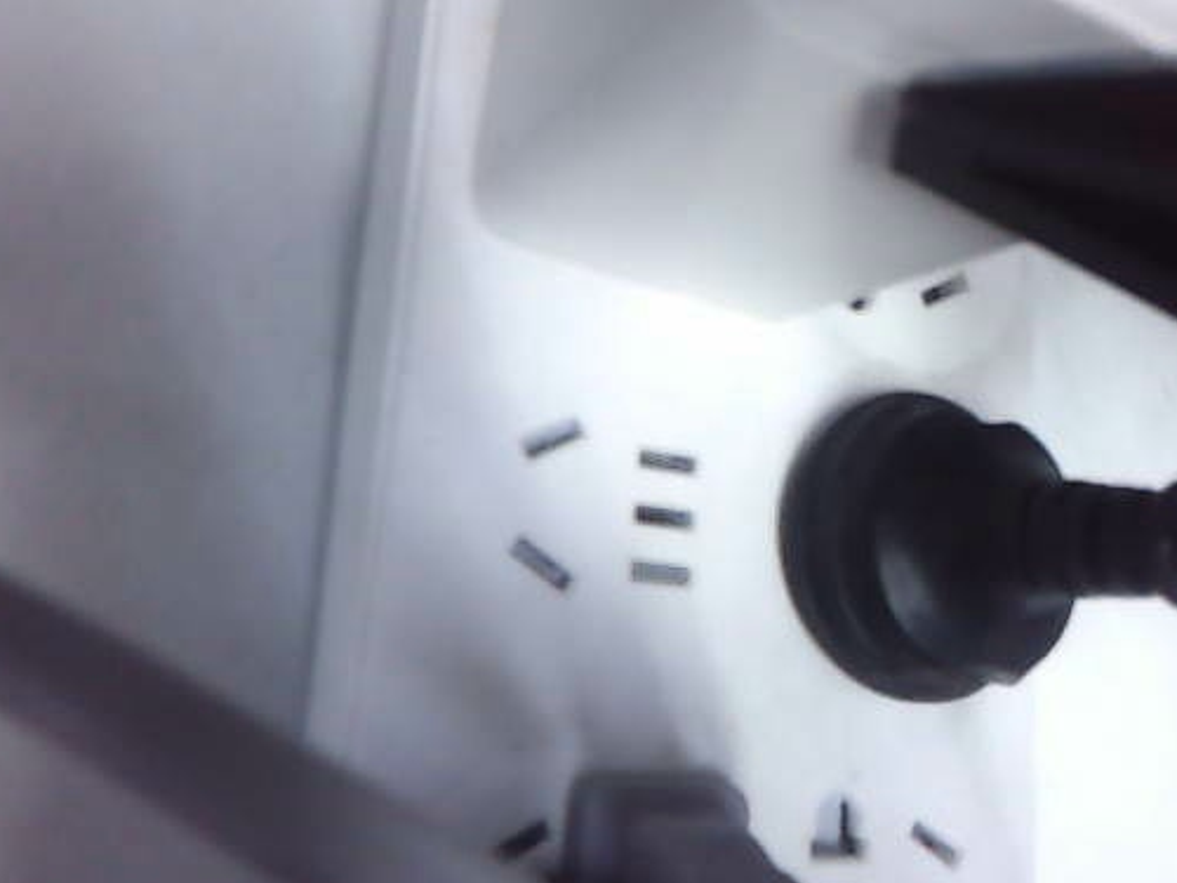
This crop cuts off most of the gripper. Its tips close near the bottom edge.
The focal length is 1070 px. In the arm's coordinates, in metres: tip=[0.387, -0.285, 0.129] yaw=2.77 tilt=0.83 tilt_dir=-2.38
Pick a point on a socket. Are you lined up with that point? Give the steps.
Socket: pixel (662, 519)
Spot straight below the gripper: (492, 864)
Error right in the image ≈ 0.016 m
Error up in the image ≈ 0.035 m
Image right, in the arm's axes = (cos(yaw), sin(yaw)) = (cos(2.77), sin(2.77)) = (-0.932, 0.363)
Image up, in the arm's axes = (-sin(yaw), cos(yaw)) = (-0.363, -0.932)
Move = error right × image right + error up × image up = 0.016 × (-0.932, 0.363) + 0.035 × (-0.363, -0.932) = (-0.028, -0.027) m
Target = tip + move = (0.387, -0.285) + (-0.028, -0.027) = (0.359, -0.312) m
Length of the move = √((-0.028)² + (-0.027)²) = 0.039 m
Lined up (within 0.02 m)? 0.039 ≥ 0.02, so no
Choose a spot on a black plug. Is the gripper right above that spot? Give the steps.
Black plug: pixel (931, 552)
Spot straight below the gripper: (492, 864)
Error right in the image ≈ 0.043 m
Error up in the image ≈ 0.033 m
Image right, in the arm's axes = (cos(yaw), sin(yaw)) = (cos(2.77), sin(2.77)) = (-0.932, 0.363)
Image up, in the arm's axes = (-sin(yaw), cos(yaw)) = (-0.363, -0.932)
Move = error right × image right + error up × image up = 0.043 × (-0.932, 0.363) + 0.033 × (-0.363, -0.932) = (-0.052, -0.015) m
Target = tip + move = (0.387, -0.285) + (-0.052, -0.015) = (0.335, -0.300) m
Length of the move = √((-0.052)² + (-0.015)²) = 0.054 m
Lined up (within 0.02 m)? 0.054 ≥ 0.02, so no
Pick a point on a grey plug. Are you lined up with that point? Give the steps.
Grey plug: pixel (683, 877)
Spot straight below the gripper: (492, 864)
Error right in the image ≈ 0.013 m
Error up in the image ≈ 0.001 m
Image right, in the arm's axes = (cos(yaw), sin(yaw)) = (cos(2.77), sin(2.77)) = (-0.932, 0.363)
Image up, in the arm's axes = (-sin(yaw), cos(yaw)) = (-0.363, -0.932)
Move = error right × image right + error up × image up = 0.013 × (-0.932, 0.363) + 0.001 × (-0.363, -0.932) = (-0.012, 0.004) m
Target = tip + move = (0.387, -0.285) + (-0.012, 0.004) = (0.375, -0.281) m
Length of the move = √((-0.012)² + 0.004²) = 0.013 m
Lined up (within 0.02 m)? 0.013 < 0.02, so yes
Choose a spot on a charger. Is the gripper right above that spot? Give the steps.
Charger: pixel (683, 121)
Spot straight below the gripper: (492, 864)
Error right in the image ≈ 0.000 m
Error up in the image ≈ 0.060 m
Image right, in the arm's axes = (cos(yaw), sin(yaw)) = (cos(2.77), sin(2.77)) = (-0.932, 0.363)
Image up, in the arm's axes = (-sin(yaw), cos(yaw)) = (-0.363, -0.932)
Move = error right × image right + error up × image up = 0.000 × (-0.932, 0.363) + 0.060 × (-0.363, -0.932) = (-0.022, -0.056) m
Target = tip + move = (0.387, -0.285) + (-0.022, -0.056) = (0.365, -0.341) m
Length of the move = √((-0.022)² + (-0.056)²) = 0.060 m
Lined up (within 0.02 m)? 0.060 ≥ 0.02, so no
